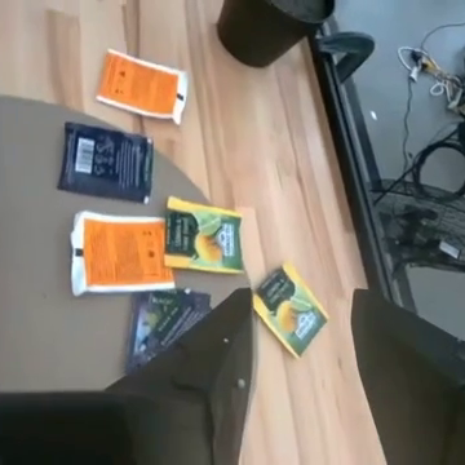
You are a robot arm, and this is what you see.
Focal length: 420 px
If a text caption were centered exactly between the dark tea packet seen at x=109, y=155 and the yellow-green lemon packet seen at x=289, y=310, on which side of the caption would the dark tea packet seen at x=109, y=155 be: right or left? Answer: left
Suppose the orange-and-white packet seen at x=144, y=85 and the yellow-green lemon packet seen at x=289, y=310 swapped positions. From the camera's view, which side of the yellow-green lemon packet seen at x=289, y=310 would the orange-and-white packet seen at x=144, y=85 sit on, left or right? Answer: right
